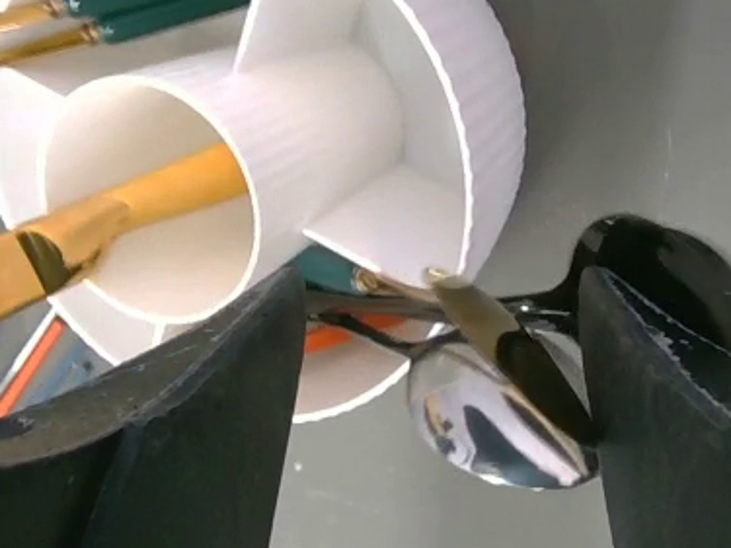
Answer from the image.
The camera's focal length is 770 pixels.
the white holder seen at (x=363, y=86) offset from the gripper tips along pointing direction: 0.10 m
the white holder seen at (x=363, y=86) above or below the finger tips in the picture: above
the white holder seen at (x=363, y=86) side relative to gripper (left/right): left
